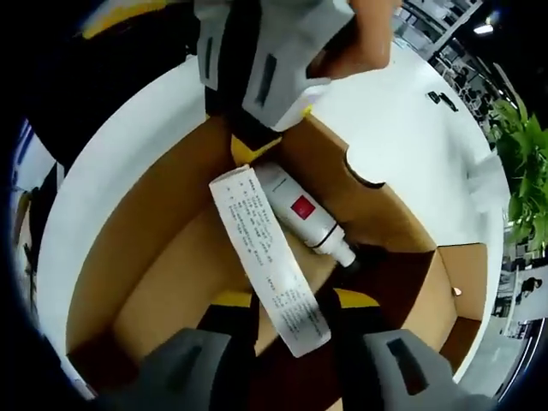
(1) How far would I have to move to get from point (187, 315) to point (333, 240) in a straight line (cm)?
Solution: 14.6 centimetres.
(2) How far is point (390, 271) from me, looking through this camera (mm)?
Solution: 111 millimetres.
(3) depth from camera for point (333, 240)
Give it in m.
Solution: 0.140 metres.
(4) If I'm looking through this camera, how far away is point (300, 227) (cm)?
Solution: 13.8 centimetres.
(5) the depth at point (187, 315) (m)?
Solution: 0.125 metres.
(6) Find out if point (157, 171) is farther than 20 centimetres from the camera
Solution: No.
